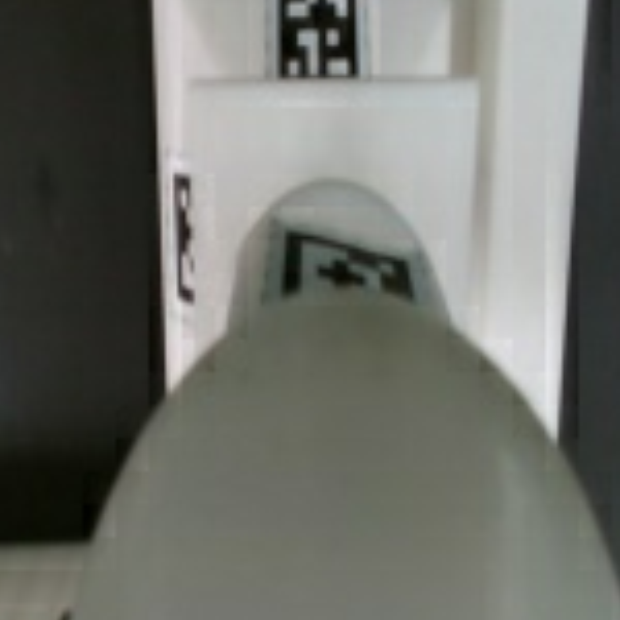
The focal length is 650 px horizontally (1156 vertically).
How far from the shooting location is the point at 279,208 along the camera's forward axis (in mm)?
124

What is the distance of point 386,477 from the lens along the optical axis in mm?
69

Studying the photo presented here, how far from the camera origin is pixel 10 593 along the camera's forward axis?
7.34 inches

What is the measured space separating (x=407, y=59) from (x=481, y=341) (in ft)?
0.148

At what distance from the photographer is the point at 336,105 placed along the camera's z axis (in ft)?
0.414

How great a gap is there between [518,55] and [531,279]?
3.1 cm

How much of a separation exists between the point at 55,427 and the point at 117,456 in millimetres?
19

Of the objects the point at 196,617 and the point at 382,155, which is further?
the point at 382,155

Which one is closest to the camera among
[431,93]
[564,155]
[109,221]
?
[431,93]

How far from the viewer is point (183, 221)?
17.2cm

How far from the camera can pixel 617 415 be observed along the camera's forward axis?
8.08 inches

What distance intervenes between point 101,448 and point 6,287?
0.038 m

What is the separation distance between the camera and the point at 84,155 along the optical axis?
18.5cm

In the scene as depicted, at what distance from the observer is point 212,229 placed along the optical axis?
0.128 metres

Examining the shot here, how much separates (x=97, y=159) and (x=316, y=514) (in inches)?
5.41

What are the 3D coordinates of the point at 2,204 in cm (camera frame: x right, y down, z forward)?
(-8.8, -1.7, 18.6)

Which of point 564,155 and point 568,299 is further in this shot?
point 568,299

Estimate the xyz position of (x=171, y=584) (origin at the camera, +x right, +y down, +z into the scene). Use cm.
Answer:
(-1.4, 1.6, 6.5)

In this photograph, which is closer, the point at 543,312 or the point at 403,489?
the point at 403,489

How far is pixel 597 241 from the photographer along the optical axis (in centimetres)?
19.6

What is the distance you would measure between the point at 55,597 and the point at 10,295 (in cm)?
5.1

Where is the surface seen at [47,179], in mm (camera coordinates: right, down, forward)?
(-75, -21, 185)

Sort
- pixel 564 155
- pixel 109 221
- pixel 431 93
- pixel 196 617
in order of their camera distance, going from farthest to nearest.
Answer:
1. pixel 109 221
2. pixel 564 155
3. pixel 431 93
4. pixel 196 617
